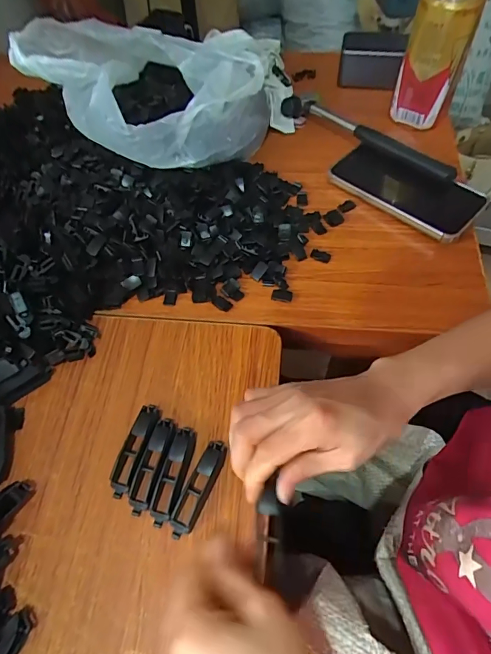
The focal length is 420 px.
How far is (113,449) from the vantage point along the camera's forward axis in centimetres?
35.7

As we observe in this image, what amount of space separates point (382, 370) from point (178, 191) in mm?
299

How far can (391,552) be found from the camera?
0.38 metres

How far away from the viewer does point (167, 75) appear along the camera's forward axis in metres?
0.54

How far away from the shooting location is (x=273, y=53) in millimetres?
617

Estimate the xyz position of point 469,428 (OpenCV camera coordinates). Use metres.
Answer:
(0.215, 0.097, 0.406)

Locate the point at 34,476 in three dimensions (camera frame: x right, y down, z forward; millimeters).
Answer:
(-178, 127, 350)

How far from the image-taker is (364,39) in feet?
1.86

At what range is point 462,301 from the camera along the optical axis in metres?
0.42

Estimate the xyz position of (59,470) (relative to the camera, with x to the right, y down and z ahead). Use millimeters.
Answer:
(-158, 122, 352)

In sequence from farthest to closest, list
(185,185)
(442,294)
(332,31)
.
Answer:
(332,31) → (185,185) → (442,294)

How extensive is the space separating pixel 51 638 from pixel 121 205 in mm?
382

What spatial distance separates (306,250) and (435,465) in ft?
0.81

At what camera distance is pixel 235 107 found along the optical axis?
0.45 m

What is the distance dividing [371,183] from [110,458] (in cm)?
43.5

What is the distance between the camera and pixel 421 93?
510mm

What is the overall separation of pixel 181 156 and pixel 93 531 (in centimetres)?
37.3

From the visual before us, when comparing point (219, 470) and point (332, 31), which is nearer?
point (219, 470)

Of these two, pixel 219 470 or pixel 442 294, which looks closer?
pixel 219 470

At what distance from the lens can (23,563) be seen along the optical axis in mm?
316

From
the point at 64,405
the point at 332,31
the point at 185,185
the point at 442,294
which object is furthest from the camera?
the point at 332,31

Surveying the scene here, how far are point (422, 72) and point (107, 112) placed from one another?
1.165 ft

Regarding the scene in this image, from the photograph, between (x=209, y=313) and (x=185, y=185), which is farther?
(x=185, y=185)
